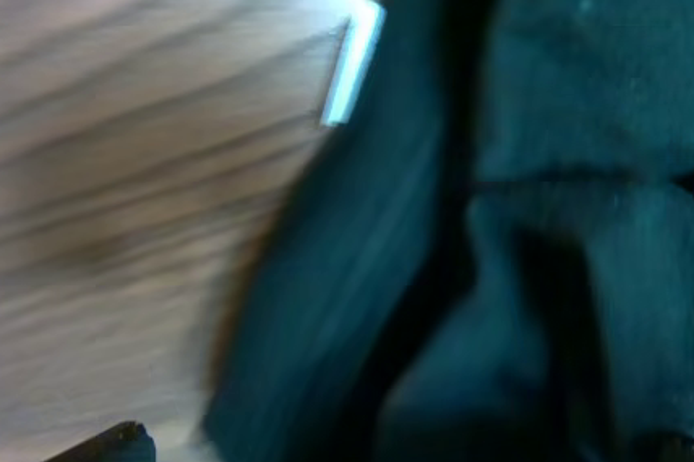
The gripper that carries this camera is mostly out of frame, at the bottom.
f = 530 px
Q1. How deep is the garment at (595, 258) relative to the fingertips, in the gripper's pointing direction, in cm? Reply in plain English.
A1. In the gripper's forward direction, the gap from the tips to the garment at (595, 258) measures 2.5 cm.

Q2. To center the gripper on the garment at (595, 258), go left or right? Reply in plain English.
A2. To center on the garment at (595, 258), the arm must translate right.

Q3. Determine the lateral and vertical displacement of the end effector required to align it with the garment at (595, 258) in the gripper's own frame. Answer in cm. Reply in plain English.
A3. To center the garment at (595, 258) on the tool axis, the gripper moves 3.9 cm to the right and 2.7 cm up.

